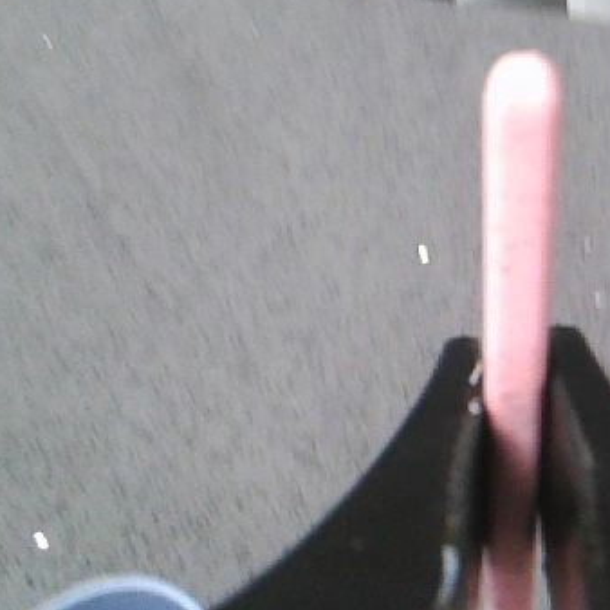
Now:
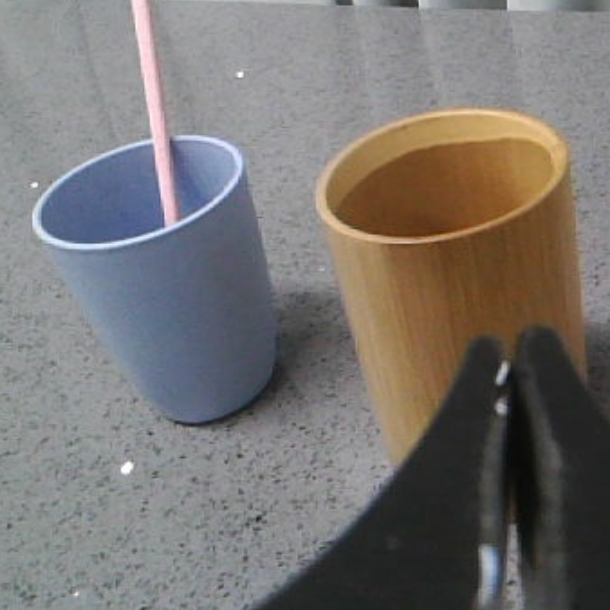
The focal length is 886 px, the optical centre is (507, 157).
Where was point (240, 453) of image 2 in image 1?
out of view
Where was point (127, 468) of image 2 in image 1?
out of view
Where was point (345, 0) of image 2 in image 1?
out of view
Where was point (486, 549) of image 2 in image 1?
on the gripper
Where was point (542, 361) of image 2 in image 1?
on the gripper
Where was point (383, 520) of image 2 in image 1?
on the gripper
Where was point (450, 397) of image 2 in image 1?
on the gripper
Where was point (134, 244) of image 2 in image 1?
out of view
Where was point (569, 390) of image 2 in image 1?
on the gripper
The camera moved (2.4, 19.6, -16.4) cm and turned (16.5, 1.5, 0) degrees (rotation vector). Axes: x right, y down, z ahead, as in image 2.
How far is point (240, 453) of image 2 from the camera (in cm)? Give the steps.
Match in image 1: out of view, so can't triangulate
Depth by eye ≈ 36.2 cm
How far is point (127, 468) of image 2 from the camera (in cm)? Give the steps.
Match in image 1: out of view, so can't triangulate
Depth by eye ≈ 36.2 cm
